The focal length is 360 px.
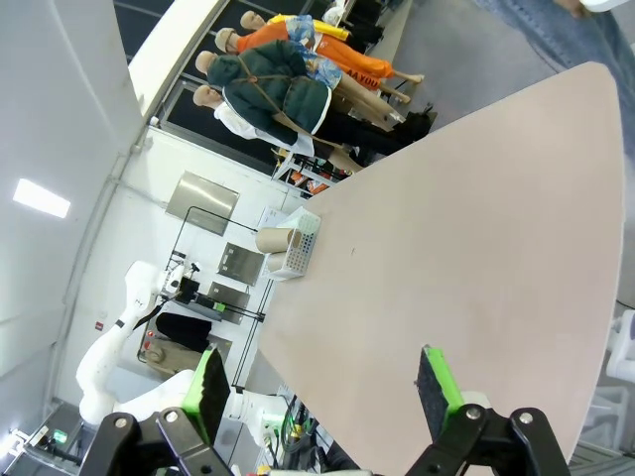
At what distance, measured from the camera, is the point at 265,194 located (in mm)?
4425

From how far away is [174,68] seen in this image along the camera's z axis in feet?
12.608

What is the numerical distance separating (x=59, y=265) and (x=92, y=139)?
1.267 m

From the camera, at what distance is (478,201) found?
46.9cm

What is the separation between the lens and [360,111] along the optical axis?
8.352 ft

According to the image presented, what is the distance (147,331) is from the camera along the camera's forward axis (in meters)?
3.845

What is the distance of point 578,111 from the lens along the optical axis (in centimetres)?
33.2

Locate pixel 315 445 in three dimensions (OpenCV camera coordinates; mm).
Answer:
(-9, 535, 892)

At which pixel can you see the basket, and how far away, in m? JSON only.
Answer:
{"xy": [297, 249], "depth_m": 1.064}

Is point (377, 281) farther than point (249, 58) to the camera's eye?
No

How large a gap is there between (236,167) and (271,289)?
1566mm

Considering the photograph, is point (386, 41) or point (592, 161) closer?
point (592, 161)

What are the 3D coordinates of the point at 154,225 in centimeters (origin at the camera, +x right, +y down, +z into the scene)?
(-191.8, -28.8, 393.2)

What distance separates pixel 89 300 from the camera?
11.793ft

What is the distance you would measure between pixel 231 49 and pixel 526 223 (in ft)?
7.915

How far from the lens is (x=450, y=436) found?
0.081 m

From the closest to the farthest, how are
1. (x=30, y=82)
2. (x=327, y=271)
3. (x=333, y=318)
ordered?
(x=333, y=318) < (x=327, y=271) < (x=30, y=82)

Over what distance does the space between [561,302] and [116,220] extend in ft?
14.315
